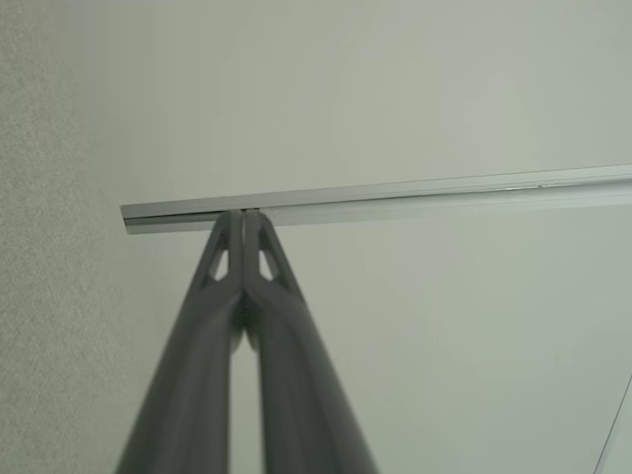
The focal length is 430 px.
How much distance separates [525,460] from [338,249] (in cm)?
65.2

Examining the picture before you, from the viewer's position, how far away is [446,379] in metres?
0.89

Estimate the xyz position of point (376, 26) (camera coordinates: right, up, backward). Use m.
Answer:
(0.089, 0.307, -0.613)

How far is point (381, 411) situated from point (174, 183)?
63.6cm

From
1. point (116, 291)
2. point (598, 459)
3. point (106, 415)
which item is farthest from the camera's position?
point (598, 459)

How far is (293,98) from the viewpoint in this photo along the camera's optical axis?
651 millimetres

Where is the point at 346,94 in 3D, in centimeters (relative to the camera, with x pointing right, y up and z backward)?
(4.8, 22.0, -65.6)

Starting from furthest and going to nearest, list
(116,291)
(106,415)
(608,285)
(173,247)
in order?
(608,285)
(173,247)
(116,291)
(106,415)

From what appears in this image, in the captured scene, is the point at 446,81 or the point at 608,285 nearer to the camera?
the point at 446,81

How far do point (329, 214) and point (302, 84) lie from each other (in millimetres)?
221

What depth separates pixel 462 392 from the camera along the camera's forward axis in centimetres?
90.6

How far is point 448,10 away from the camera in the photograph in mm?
612

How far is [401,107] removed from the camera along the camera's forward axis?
2.212 feet

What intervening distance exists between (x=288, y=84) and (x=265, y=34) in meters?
0.08

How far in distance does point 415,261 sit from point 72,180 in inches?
24.01

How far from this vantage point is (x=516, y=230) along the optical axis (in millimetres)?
755

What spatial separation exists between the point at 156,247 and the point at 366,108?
1.376 feet

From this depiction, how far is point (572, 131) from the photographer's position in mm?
683

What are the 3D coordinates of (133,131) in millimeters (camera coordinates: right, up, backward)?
(-295, 170, -647)

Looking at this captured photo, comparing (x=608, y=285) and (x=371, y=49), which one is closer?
(x=371, y=49)

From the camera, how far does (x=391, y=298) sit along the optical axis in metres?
0.81

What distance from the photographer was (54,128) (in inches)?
10.48
